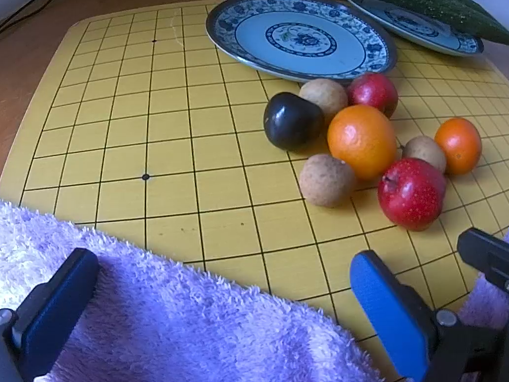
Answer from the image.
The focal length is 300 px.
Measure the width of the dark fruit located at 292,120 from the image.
~1.1 inches.
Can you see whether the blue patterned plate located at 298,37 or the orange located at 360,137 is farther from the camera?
The blue patterned plate.
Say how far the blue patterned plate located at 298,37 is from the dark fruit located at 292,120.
~4.6 inches.
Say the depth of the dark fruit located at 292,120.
~5.3 inches.
